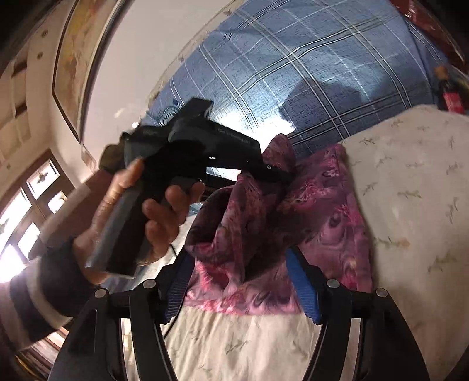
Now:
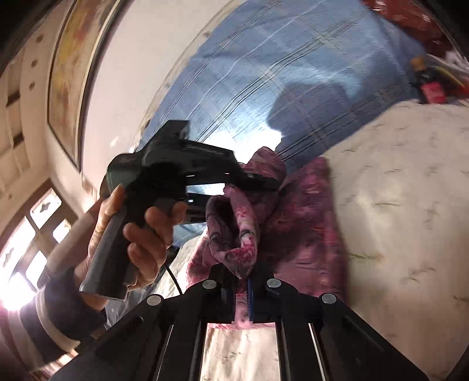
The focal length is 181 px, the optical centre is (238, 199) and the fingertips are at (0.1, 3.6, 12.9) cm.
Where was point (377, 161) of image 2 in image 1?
[397, 154]
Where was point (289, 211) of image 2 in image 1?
[308, 191]
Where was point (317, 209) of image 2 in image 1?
[340, 191]
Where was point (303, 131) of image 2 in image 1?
[322, 116]
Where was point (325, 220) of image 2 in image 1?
[348, 202]
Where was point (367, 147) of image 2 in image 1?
[387, 140]
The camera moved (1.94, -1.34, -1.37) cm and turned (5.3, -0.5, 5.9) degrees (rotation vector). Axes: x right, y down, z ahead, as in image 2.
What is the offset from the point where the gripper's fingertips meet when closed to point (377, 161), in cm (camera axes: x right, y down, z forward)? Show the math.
In image 1: (397, 154)
Lens distortion: too large to triangulate
Depth ≈ 15.7 cm
Right of the camera ≈ 15.8 cm
Down from the camera ≈ -4.3 cm
From the fingertips = (right, down, depth) − fingertips = (15.8, -4.3, 15.7) − (0.1, 3.6, 12.9) = (15.7, -7.9, 2.8) cm
Between the fingers? no
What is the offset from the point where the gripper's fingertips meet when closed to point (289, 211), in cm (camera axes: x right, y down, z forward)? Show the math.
In image 1: (308, 191)
Lens distortion: too large to triangulate
Depth ≈ 20.1 cm
Right of the camera ≈ 5.8 cm
Down from the camera ≈ 1.4 cm
From the fingertips = (right, down, depth) − fingertips = (5.8, 1.4, 20.1) − (0.1, 3.6, 12.9) = (5.7, -2.2, 7.2) cm
Between the fingers? no
